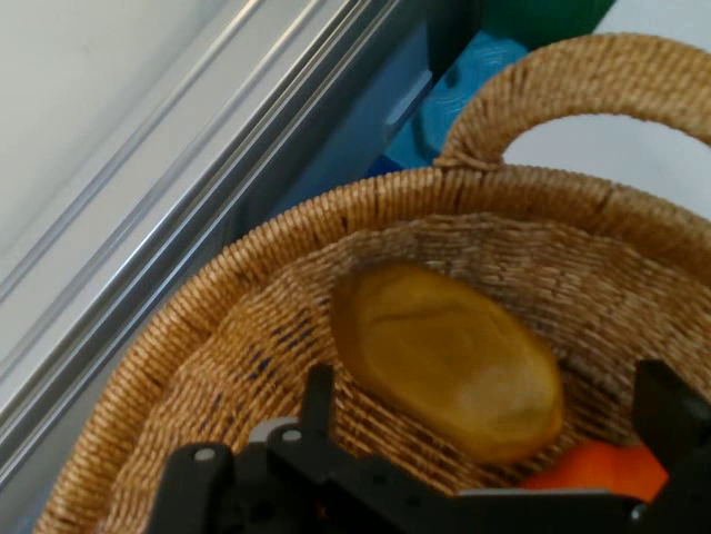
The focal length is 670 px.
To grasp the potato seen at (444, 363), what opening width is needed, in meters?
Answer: 0.047 m
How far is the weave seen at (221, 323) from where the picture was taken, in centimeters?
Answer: 23.8 cm
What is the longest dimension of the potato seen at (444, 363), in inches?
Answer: 3.6 in
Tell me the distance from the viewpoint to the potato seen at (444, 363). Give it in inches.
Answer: 8.6 in
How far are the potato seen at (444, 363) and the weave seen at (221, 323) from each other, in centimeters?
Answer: 8.0 cm
